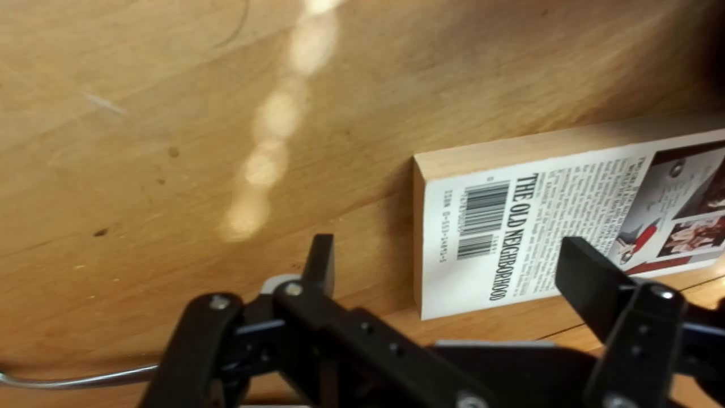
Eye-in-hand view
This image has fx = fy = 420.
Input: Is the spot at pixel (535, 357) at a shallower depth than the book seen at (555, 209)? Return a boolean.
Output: True
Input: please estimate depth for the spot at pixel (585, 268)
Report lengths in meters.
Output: Depth: 0.139 meters.
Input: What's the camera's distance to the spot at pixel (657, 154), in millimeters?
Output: 177 millimeters or so.
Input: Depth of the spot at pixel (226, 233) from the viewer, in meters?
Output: I'd estimate 0.188 meters.
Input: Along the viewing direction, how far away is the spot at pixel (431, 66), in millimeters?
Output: About 151 millimeters.
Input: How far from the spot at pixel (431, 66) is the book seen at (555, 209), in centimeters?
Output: Approximately 8.9 centimeters.
